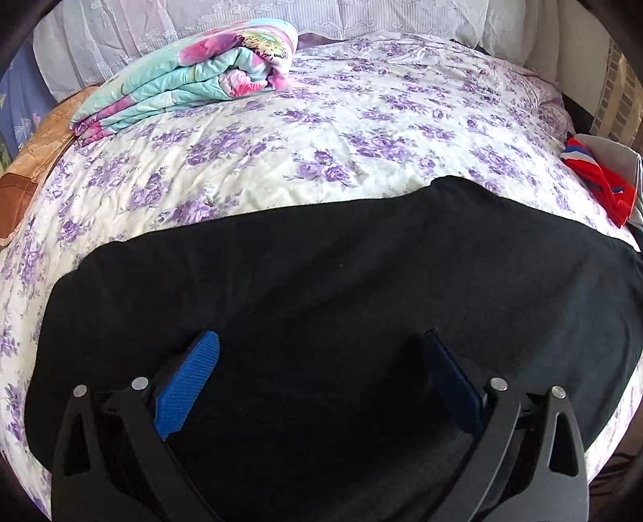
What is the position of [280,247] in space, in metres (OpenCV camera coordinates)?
(-0.019, -0.008, 0.118)

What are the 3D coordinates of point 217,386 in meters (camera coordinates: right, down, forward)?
(-0.043, 0.052, 0.088)

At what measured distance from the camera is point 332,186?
0.170 m

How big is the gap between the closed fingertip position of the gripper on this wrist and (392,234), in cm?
6.5

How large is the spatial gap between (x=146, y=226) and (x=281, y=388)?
0.151 meters

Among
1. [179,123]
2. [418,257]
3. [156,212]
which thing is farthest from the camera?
[179,123]

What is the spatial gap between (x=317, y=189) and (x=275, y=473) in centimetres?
16.6

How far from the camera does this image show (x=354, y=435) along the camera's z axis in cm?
7.9

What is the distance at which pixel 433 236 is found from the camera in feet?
0.443

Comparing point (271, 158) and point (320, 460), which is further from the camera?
point (271, 158)

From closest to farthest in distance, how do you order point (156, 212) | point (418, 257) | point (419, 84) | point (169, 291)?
point (169, 291) < point (418, 257) < point (156, 212) < point (419, 84)

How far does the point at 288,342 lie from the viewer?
0.099m

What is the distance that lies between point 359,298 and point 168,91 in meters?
0.417

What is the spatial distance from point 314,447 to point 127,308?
4.15 inches

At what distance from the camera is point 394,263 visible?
121 mm

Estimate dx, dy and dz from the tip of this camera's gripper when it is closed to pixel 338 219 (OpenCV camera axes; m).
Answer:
(0.010, -0.058, 0.001)

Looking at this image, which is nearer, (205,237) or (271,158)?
(205,237)

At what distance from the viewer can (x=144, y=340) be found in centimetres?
8.9

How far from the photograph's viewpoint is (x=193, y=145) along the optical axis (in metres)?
0.210

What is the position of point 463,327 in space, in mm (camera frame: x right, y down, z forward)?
(72, 32, 106)

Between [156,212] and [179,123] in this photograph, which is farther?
[179,123]

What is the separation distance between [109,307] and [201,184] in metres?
0.117

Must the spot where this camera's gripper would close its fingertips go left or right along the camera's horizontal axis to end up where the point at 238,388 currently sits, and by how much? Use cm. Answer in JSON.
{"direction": "left", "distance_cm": 3.3}

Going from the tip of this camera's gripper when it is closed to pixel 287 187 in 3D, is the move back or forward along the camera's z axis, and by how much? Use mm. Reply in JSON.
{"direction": "forward", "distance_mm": 32}

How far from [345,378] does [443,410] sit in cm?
4.7

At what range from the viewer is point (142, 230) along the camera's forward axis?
14.9 cm

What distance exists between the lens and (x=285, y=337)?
0.328 ft
